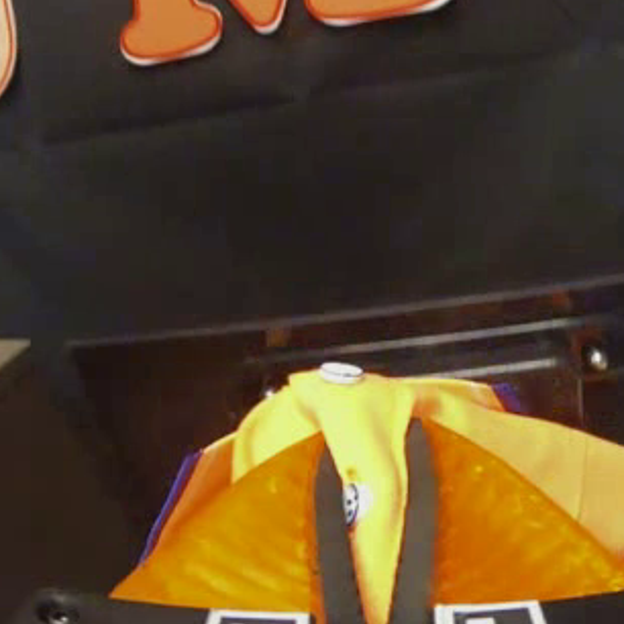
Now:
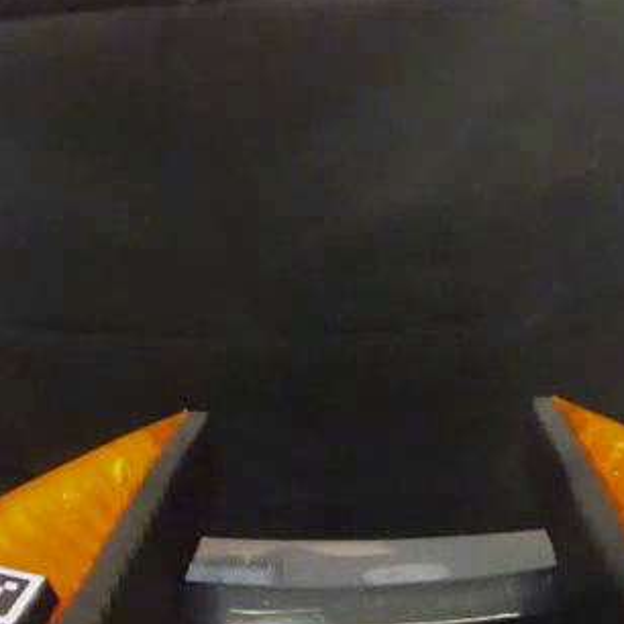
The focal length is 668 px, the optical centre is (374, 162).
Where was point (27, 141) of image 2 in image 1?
[178, 225]
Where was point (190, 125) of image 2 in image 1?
[316, 198]
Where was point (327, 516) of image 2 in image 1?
hidden
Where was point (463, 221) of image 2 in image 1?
[558, 256]
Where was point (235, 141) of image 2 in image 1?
[356, 208]
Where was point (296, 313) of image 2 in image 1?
hidden
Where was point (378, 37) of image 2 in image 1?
[460, 109]
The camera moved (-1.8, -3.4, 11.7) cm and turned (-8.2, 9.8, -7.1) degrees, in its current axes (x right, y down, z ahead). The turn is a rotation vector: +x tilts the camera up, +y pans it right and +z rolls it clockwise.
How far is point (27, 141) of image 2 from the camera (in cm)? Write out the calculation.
Same point in image 1: (178, 225)
Lens distortion: too large to triangulate
Estimated depth ≈ 60.4 cm
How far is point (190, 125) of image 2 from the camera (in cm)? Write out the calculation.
Same point in image 1: (316, 198)
Lens distortion: too large to triangulate
Estimated depth ≈ 60.3 cm
